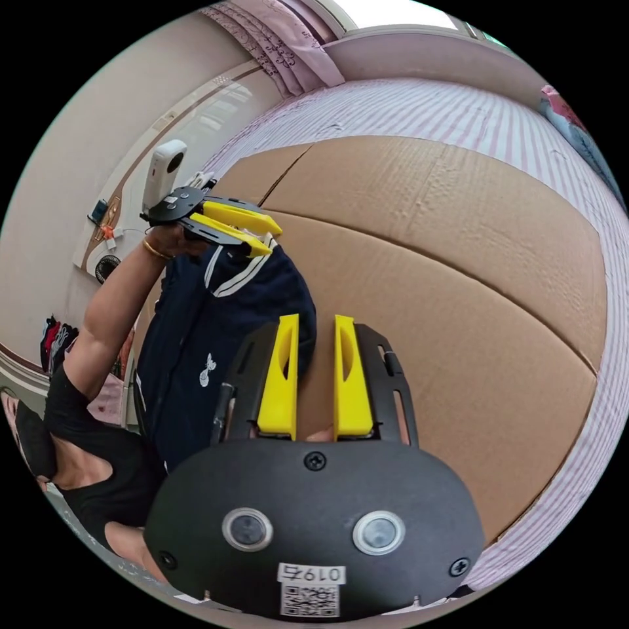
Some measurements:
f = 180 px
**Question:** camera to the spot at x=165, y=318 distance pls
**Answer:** 45.0 centimetres.

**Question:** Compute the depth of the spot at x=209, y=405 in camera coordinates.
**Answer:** 26.6 centimetres.

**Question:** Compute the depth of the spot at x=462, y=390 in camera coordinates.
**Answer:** 13.3 centimetres.

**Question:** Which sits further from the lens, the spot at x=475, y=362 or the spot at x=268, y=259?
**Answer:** The spot at x=268, y=259.

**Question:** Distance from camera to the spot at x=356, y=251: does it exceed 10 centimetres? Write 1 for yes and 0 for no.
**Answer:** 1

